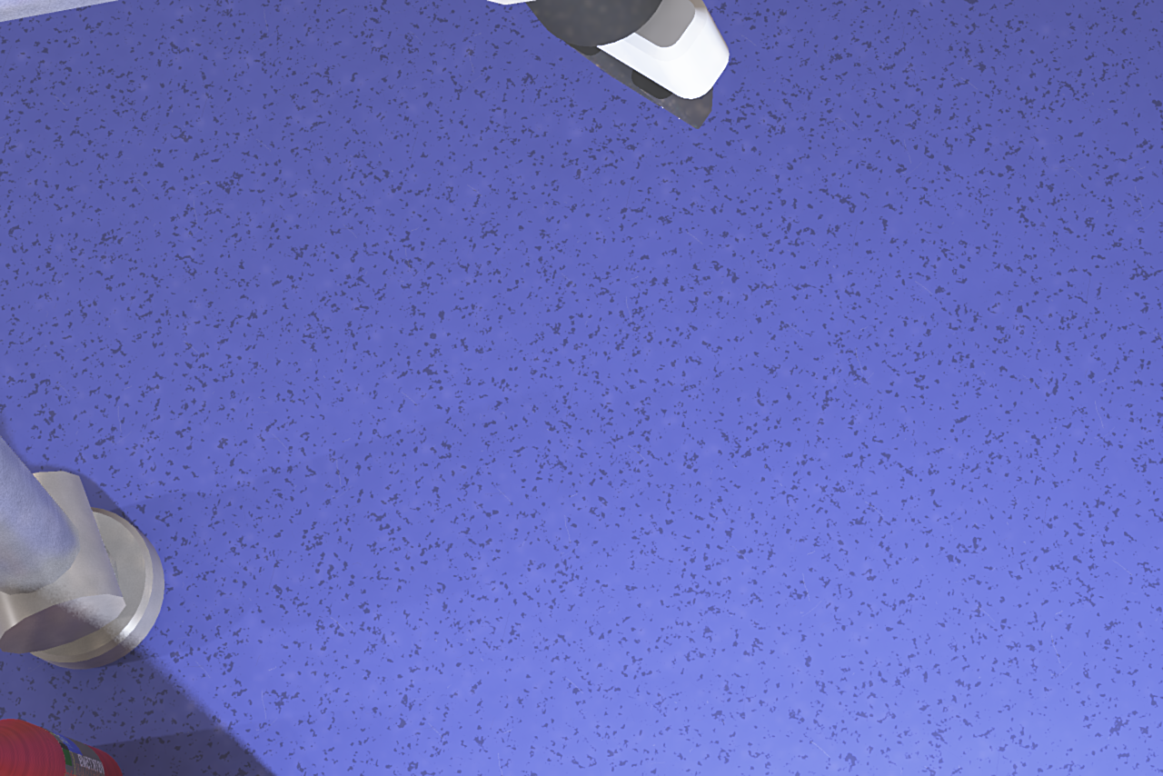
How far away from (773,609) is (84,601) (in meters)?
0.47

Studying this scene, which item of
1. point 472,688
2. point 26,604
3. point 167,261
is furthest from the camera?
point 167,261

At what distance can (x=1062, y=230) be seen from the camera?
1.29 meters

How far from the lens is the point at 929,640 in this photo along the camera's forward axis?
1.20 metres

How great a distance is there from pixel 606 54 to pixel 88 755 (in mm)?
599

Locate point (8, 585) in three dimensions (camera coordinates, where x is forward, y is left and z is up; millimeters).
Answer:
(1094, 362, -125)

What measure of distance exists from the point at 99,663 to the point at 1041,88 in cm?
81.9

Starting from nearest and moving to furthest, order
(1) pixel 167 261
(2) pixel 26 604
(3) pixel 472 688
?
1. (2) pixel 26 604
2. (3) pixel 472 688
3. (1) pixel 167 261

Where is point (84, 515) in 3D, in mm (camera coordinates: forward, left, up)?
(1158, 332, -85)

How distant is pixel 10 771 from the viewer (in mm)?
1041

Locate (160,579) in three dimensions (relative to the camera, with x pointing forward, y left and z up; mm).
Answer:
(1237, 301, -137)

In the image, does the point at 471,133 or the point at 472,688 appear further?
the point at 471,133

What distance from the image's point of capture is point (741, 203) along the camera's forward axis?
51.74 inches

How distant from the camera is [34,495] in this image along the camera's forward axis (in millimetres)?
1033

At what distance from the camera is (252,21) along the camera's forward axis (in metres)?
1.40

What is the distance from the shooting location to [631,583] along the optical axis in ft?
4.02

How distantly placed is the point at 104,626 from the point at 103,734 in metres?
0.08

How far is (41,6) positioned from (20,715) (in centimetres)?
74.3

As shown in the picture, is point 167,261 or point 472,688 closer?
point 472,688

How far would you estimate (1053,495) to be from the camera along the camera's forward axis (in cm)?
122.3

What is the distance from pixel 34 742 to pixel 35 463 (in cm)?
28.2

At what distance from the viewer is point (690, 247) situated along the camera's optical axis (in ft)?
4.28

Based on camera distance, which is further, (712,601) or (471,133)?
(471,133)
